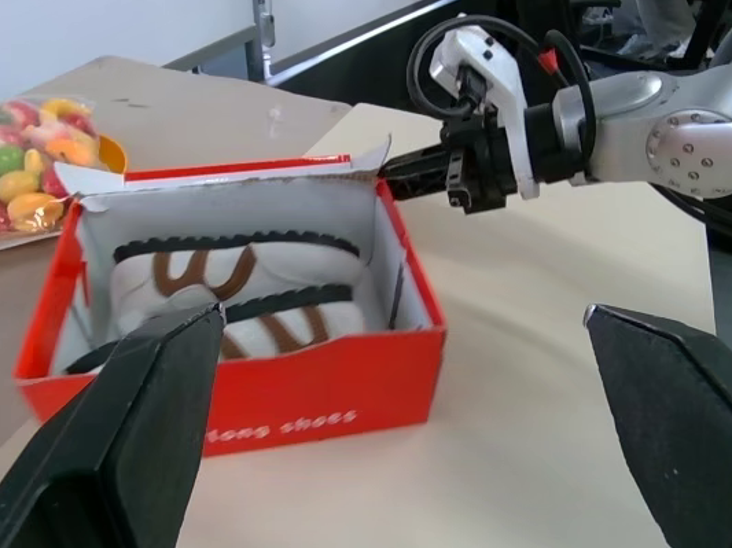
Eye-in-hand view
10 cm: is the surface at [131, 492] farther than that from the camera? Format: JSON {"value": false}
Depth to the surface at [56, 302], please. Report lengths in cm. Format: JSON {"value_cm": 28.1}
I'm trying to tell which is farther from the camera, the surface at [271, 282] or the surface at [385, 372]. Format: JSON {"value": "surface at [271, 282]"}
how far apart the surface at [253, 191] and the surface at [131, 492]
Report lengths in cm. Format: JSON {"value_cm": 29.9}
Find the distance between the surface at [253, 191] and the camera. Report lengths in cm. Format: JSON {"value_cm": 34.7}
Let me check the distance from the surface at [394, 208] to the surface at [56, 302]. Report lengths in cm. Format: JSON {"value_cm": 19.6}
Estimate the distance between the camera and the surface at [394, 208]. Report lengths in cm. Format: JSON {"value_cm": 34.0}
Find the depth of the surface at [348, 210]. Report lengths in cm. Format: JSON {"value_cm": 36.9}
